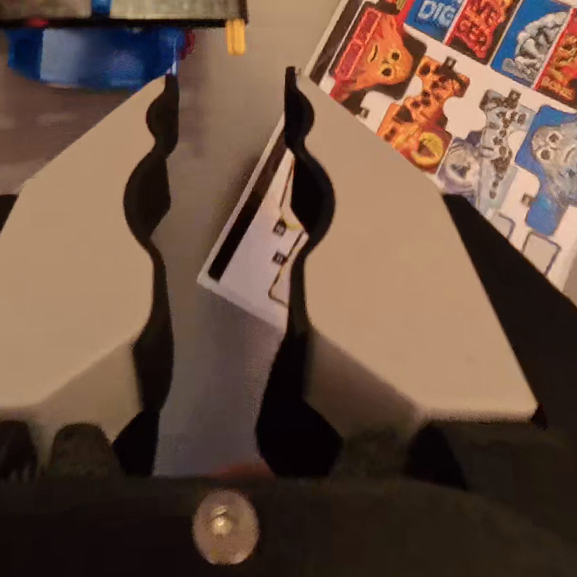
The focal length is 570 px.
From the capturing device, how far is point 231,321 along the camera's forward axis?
181 millimetres

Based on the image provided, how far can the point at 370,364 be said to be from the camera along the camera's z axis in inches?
2.88

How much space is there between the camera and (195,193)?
6.89 inches

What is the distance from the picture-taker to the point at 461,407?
7.1cm

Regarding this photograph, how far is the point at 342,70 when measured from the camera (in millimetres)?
179

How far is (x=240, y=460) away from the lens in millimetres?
186

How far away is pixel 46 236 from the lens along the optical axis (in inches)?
3.25

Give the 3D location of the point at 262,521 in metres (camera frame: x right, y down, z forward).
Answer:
(-0.003, 0.019, 0.058)

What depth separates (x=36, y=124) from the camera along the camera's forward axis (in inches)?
6.40

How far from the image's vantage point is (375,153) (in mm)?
103
